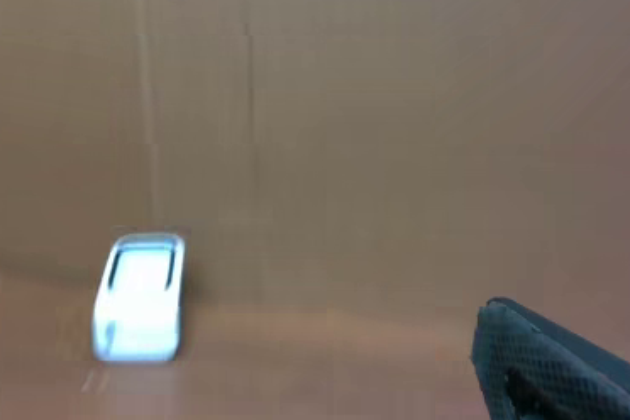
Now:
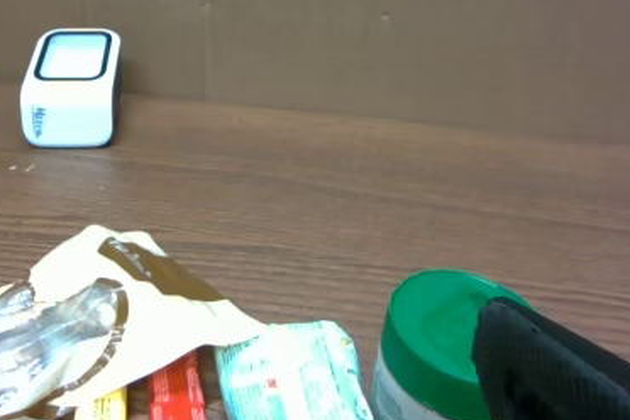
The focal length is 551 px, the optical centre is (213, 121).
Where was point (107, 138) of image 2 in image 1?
[173, 352]
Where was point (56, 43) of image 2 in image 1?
[127, 253]
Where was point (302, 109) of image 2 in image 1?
[359, 314]
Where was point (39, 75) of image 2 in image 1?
[112, 285]
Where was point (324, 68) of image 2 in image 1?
[377, 275]
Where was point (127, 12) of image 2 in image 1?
[190, 222]
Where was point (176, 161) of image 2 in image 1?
[239, 378]
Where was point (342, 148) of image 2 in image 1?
[402, 361]
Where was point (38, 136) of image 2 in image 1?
[108, 352]
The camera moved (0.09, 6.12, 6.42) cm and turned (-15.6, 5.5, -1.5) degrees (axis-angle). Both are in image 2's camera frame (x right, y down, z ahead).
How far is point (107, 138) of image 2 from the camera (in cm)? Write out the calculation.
In image 1: (173, 352)
Lens distortion: small
Corrected for the turn = (173, 352) rotated by (15.6, -5.5, 1.5) degrees = (120, 190)
Parallax in y = 190 - 138 = 52 px
Pixels from centre = 190 - 121 = 69 px
Depth = (focal length · move down - pixels from centre · move ahead) / parallax = (551 · 6.12 - 69 · 6.42) / 52 = (3372.12 - 442.98) / 52 = 2929.14 / 52 = 56.3 cm
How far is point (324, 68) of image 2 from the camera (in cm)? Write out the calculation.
In image 1: (377, 275)
Lens distortion: small
Corrected for the turn = (377, 275) rotated by (15.6, -5.5, 1.5) degrees = (314, 123)
Parallax in y = 123 - 68 = 55 px
Pixels from centre = 123 - 121 = 2 px
Depth = (focal length · move down - pixels from centre · move ahead) / parallax = (551 · 6.12 - 2 · 6.42) / 55 = (3372.12 - 12.84) / 55 = 3359.28 / 55 = 61.1 cm
